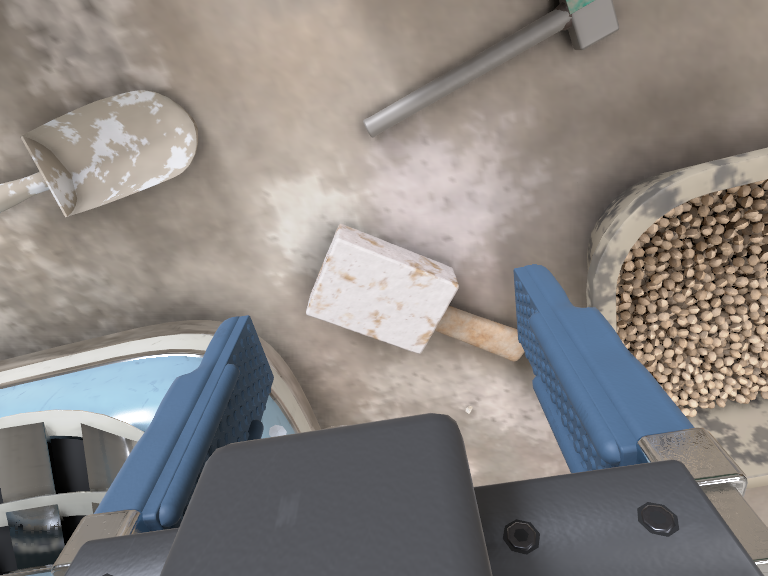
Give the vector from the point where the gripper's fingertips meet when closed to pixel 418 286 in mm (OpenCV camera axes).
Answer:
(32, -14, 277)

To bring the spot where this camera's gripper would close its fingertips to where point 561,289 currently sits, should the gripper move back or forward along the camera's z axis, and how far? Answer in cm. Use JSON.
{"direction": "back", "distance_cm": 2.6}

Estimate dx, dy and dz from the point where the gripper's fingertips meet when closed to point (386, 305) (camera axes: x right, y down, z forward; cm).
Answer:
(0.2, 0.4, 28.6)

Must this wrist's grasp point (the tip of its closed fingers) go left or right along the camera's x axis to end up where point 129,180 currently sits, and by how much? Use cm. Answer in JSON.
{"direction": "left", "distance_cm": 22.7}

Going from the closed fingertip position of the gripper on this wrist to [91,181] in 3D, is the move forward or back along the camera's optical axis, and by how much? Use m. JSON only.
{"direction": "forward", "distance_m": 0.257}

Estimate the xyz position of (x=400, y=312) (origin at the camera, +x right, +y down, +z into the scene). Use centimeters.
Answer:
(1.6, 2.4, 44.8)

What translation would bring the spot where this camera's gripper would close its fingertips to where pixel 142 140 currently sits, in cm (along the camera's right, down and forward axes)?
(-21.4, -14.3, 24.7)

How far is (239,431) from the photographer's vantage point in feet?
0.43

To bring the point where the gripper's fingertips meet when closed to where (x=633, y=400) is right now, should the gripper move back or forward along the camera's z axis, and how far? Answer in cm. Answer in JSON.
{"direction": "back", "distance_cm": 6.8}

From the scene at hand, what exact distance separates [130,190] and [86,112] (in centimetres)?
6.8

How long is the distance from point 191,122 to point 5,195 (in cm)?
17.1

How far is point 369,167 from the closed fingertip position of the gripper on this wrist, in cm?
29.3

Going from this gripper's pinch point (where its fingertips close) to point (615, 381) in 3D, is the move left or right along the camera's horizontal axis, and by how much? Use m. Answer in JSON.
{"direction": "right", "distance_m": 0.047}

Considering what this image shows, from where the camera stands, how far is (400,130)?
1.339ft

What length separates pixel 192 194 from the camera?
43.2 cm

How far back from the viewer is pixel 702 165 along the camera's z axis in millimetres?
327

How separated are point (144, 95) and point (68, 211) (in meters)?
0.12

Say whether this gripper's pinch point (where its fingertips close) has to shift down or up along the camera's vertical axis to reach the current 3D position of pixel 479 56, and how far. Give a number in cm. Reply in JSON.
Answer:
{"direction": "up", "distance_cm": 19.9}

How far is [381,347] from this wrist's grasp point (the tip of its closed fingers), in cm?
36.5

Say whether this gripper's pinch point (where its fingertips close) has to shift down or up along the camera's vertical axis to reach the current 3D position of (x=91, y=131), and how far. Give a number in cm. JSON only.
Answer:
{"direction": "up", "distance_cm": 14.8}
